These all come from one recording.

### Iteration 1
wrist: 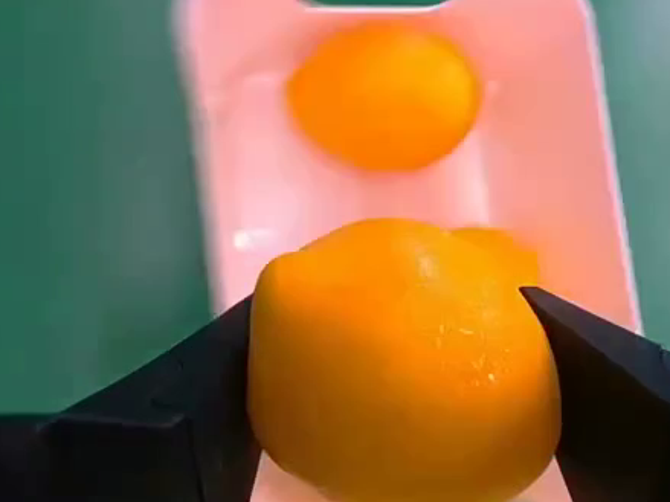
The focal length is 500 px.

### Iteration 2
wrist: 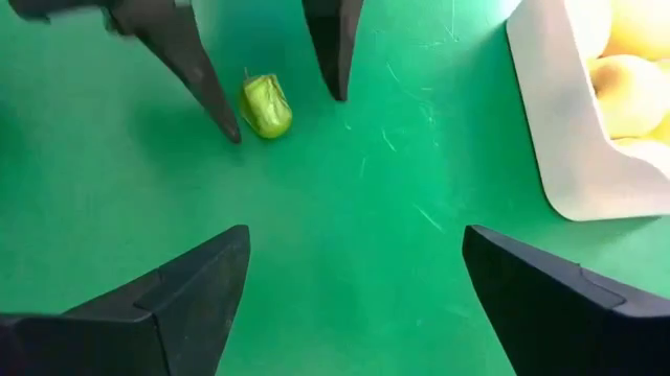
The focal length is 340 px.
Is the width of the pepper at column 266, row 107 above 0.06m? No
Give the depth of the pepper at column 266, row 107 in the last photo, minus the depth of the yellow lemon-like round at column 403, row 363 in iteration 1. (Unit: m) 0.118
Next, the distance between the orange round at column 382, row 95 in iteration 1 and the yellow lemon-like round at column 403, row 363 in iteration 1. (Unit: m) 0.135
